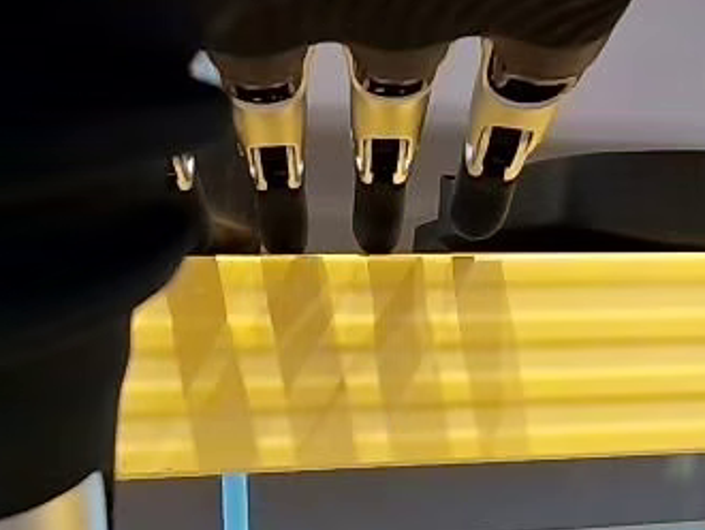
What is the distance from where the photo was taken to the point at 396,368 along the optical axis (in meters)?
0.165

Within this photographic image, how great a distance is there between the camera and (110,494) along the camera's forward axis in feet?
0.250

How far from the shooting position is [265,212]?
17.8 cm

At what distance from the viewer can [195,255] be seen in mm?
170

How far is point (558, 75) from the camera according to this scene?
11.2 cm

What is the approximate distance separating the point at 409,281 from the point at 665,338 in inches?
2.82

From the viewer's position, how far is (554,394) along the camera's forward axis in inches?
6.79

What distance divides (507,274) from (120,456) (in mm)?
103

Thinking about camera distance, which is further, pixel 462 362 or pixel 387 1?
pixel 462 362

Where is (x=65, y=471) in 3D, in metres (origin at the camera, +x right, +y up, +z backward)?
(-0.030, -0.021, -0.068)

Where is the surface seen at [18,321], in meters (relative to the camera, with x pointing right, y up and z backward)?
(-0.027, -0.005, -0.055)

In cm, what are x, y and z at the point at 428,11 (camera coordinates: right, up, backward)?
(0.9, 2.8, -8.2)

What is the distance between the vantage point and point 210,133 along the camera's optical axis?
6.4cm

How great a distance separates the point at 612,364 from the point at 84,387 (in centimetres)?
14.5

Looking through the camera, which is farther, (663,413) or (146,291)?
(663,413)

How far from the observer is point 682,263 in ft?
0.579

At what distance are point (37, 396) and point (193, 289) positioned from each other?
9.6cm

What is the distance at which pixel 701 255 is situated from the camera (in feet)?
0.583

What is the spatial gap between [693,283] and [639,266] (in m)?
0.016

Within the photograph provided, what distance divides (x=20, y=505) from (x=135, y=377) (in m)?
0.091
